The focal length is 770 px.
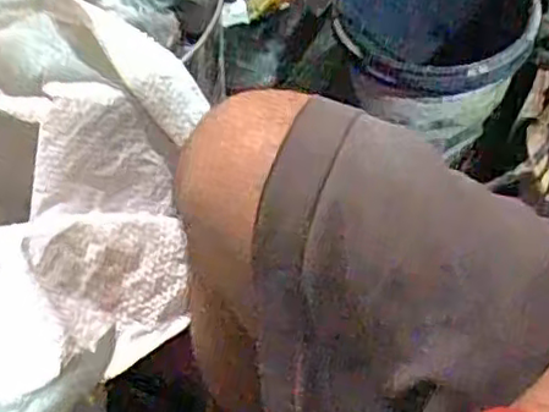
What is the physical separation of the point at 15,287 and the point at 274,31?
62.0cm

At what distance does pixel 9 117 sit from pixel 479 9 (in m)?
0.647

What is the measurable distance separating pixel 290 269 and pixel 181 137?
0.824ft

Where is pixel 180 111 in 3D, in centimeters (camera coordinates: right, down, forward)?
(-7.6, -7.5, 61.5)

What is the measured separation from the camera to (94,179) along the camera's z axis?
59.8 cm

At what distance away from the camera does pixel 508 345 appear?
1.185ft

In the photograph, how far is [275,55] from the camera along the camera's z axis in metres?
1.061

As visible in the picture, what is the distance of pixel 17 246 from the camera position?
51.4 centimetres

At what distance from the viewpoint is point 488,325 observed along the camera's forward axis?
0.368 metres

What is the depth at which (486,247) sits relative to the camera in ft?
1.298

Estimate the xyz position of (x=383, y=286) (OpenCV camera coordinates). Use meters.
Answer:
(0.053, 0.040, 0.385)

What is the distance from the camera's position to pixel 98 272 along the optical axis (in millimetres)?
576

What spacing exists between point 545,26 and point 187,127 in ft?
2.065

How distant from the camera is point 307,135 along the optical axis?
414 mm

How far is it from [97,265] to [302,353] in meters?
0.217

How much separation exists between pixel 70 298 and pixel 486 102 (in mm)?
558

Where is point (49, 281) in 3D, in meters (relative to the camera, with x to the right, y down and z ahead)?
(-0.158, 0.053, 0.532)

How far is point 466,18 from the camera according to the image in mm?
1016
